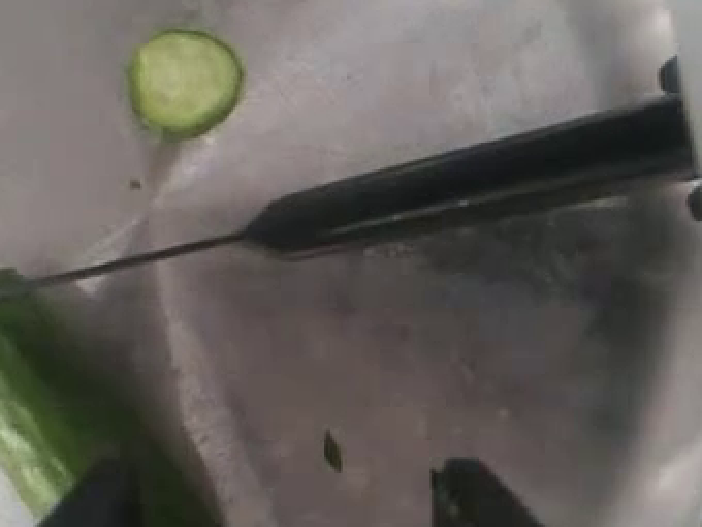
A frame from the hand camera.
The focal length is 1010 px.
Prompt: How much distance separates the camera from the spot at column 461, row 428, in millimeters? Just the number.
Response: 215

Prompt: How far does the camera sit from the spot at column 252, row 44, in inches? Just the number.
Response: 8.3

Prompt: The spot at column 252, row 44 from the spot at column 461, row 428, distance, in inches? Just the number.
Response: 3.6

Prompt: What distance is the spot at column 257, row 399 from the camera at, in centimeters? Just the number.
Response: 20.6

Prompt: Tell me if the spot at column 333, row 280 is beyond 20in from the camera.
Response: No.

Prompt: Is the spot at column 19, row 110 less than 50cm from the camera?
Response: Yes.

